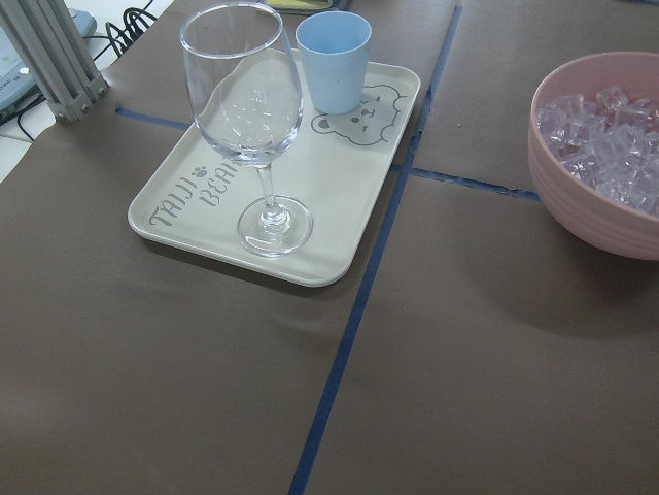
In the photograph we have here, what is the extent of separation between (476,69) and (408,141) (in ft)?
0.493

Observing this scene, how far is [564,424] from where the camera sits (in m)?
0.339

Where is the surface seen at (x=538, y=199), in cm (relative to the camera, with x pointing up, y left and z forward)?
(4.8, -19.7, 45.5)

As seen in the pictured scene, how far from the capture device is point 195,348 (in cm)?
38.6

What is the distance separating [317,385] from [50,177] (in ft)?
1.190

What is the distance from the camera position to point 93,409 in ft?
1.184

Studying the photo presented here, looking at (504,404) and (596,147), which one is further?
(596,147)

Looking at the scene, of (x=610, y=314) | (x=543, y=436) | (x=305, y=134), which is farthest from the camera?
(x=305, y=134)

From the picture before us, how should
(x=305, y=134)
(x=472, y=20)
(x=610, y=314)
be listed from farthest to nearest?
(x=472, y=20) → (x=305, y=134) → (x=610, y=314)

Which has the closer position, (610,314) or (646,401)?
(646,401)

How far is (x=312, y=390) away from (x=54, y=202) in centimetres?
33.0

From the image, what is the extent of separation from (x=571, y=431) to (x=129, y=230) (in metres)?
0.409

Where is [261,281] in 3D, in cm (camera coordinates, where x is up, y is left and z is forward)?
(-2.7, 6.0, 41.9)

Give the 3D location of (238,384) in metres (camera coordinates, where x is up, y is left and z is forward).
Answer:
(-0.102, 0.070, 0.367)

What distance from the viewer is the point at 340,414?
0.350 m

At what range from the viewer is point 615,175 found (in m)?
0.388

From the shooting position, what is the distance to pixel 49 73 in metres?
0.497

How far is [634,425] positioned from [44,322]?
467mm

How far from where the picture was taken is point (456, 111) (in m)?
0.532

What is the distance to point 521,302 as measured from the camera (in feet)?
1.294

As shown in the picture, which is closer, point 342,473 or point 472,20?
point 342,473

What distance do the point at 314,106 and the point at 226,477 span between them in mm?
387

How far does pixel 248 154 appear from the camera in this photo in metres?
0.335
